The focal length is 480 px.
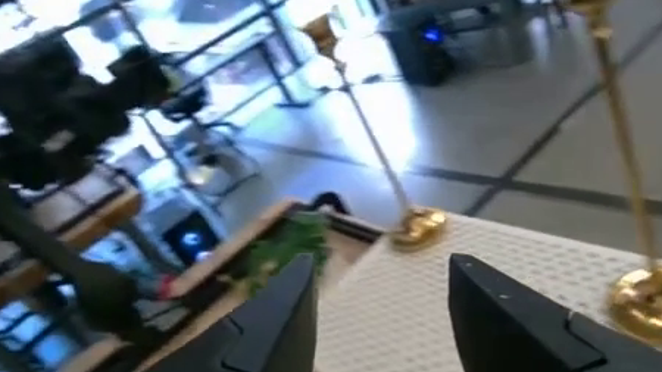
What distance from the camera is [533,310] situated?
76 millimetres

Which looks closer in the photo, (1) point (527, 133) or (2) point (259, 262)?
(2) point (259, 262)

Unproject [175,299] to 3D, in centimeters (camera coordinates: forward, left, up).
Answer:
(89.5, 28.7, -21.0)

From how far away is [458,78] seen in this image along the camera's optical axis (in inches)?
147.44

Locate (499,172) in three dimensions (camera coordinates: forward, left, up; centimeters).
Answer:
(238.7, -84.8, 6.6)

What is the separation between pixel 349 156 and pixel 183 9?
2490mm

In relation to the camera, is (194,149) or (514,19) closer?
(514,19)

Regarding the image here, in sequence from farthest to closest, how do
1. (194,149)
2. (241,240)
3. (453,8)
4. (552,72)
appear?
(194,149) > (453,8) > (552,72) > (241,240)

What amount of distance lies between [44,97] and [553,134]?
7.950ft

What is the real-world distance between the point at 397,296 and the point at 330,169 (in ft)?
9.795

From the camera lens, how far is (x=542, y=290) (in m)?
0.370

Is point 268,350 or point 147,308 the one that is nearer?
point 268,350

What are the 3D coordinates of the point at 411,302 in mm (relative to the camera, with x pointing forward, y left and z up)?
(429, -73, -105)

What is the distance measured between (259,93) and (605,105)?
145.74 inches

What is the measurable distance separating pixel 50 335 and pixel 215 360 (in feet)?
11.155

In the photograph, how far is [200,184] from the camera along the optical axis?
12.742 feet

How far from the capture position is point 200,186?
3.876 m

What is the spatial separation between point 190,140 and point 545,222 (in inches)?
117.87

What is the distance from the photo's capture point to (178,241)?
237.4 cm

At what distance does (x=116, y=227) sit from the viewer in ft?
5.765

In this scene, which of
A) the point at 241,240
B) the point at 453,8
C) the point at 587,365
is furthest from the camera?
the point at 453,8

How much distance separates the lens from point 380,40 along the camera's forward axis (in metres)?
4.985

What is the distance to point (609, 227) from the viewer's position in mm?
1731
